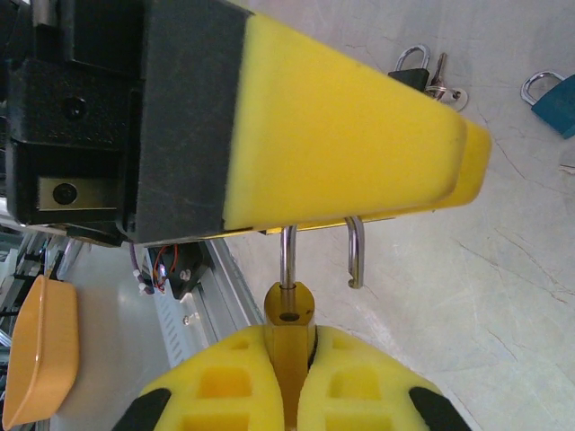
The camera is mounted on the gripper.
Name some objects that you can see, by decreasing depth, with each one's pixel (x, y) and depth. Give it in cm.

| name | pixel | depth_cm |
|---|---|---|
| orange plastic bin | [44, 362] | 53.5 |
| teal padlock | [556, 108] | 18.2 |

